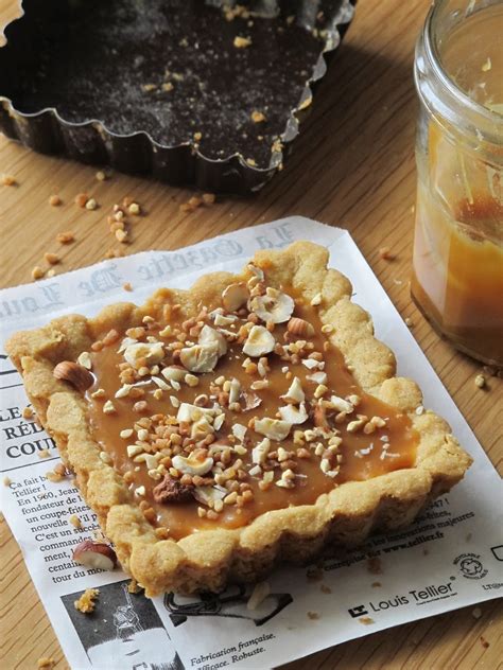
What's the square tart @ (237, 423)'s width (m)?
About 0.104 m across.
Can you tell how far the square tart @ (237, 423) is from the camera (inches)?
The camera is 20.2 in from the square tart @ (237, 423).
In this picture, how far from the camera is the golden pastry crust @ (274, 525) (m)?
Roughly 0.488 m.
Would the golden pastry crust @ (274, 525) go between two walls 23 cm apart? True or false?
True.
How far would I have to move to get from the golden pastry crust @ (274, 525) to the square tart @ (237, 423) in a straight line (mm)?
roughly 40 mm
